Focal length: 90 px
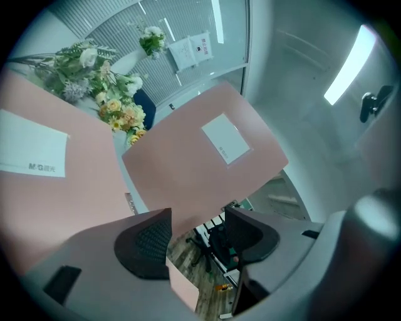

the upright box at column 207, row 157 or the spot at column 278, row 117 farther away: spot at column 278, row 117
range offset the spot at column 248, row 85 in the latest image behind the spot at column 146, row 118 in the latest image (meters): 0.621
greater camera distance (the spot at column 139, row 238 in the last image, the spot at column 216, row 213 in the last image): spot at column 216, row 213 in the last image
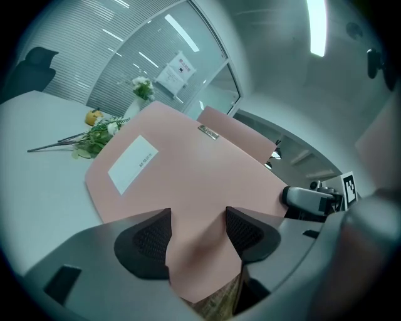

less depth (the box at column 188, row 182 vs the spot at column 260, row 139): box at column 188, row 182
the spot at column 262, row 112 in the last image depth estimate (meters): 1.705
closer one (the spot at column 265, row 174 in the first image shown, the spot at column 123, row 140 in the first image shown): spot at column 265, row 174 in the first image shown
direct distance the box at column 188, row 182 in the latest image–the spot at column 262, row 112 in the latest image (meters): 2.401
